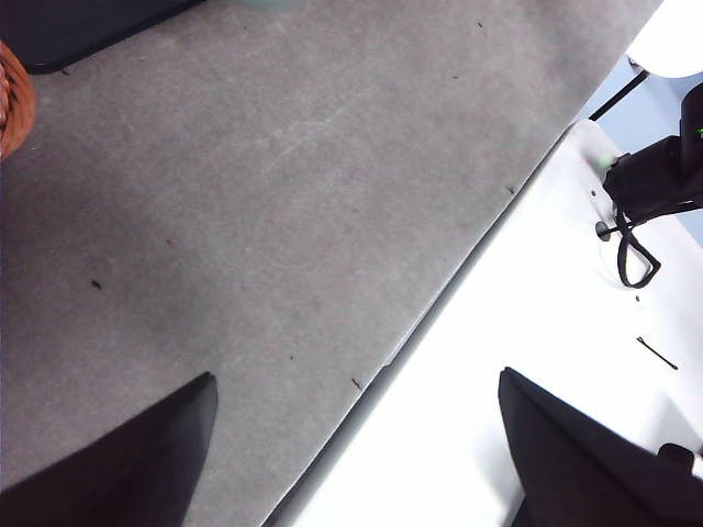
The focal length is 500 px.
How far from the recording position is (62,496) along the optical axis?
72mm

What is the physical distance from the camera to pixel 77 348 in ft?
0.816

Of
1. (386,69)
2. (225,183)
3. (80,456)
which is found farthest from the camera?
(386,69)

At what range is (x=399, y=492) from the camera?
12.15 inches

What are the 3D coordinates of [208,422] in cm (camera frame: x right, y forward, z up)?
(-3.5, 11.5, -3.6)

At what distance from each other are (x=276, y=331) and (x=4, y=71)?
0.180m

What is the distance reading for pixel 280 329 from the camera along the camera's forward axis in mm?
300

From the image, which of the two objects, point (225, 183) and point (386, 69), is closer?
point (225, 183)

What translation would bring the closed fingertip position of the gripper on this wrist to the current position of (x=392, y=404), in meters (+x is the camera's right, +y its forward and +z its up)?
(0.020, 0.199, -0.061)

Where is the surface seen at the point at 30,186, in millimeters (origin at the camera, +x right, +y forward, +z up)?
(-168, 256, 40)

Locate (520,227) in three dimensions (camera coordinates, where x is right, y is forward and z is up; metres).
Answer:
(0.133, 0.416, 0.030)

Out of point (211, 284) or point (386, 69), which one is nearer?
point (211, 284)

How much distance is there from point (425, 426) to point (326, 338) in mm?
89

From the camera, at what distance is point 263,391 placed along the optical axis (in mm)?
286

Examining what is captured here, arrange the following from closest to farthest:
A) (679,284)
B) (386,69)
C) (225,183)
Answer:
(225,183)
(386,69)
(679,284)

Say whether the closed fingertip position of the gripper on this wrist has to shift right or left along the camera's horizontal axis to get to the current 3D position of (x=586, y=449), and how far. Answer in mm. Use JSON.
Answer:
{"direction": "right", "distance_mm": 36}

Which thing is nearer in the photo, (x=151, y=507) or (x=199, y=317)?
(x=151, y=507)

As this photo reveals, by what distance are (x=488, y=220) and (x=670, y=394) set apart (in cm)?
23.9

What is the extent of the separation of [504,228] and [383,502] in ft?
0.746

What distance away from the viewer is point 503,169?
425 mm

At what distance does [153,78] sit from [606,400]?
1.350 ft

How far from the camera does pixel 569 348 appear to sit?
407 mm

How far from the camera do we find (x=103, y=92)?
28.5 cm

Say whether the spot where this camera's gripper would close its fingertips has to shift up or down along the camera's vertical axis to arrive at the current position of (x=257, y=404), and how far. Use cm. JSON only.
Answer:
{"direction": "down", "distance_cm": 5.0}

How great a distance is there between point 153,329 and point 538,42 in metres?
0.444

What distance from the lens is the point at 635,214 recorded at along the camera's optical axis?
1.517 ft

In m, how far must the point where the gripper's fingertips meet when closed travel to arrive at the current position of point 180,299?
0.184
